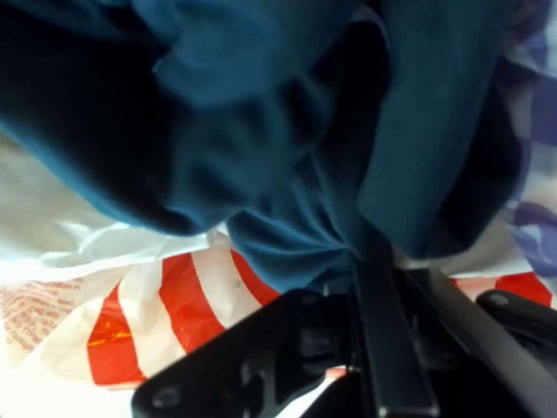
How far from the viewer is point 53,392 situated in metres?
0.339

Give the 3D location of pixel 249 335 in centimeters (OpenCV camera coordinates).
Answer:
(-0.7, 3.0, 10.1)

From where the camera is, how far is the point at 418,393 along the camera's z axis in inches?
2.89

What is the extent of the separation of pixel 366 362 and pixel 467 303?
0.039 m

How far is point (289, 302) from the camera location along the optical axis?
116 millimetres

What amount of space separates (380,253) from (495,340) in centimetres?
4.4

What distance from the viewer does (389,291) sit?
11.5 centimetres

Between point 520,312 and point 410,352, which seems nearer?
point 410,352

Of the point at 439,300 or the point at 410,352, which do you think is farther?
the point at 439,300

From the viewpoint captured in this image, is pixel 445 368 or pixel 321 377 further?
pixel 321 377

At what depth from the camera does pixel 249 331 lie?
10.3 centimetres

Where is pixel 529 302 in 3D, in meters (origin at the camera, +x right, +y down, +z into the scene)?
(0.070, 0.026, 0.116)

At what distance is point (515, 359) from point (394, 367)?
2.7cm

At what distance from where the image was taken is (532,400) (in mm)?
72

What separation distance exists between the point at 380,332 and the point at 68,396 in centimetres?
32.7

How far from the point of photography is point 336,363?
123 millimetres

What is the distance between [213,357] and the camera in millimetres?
93
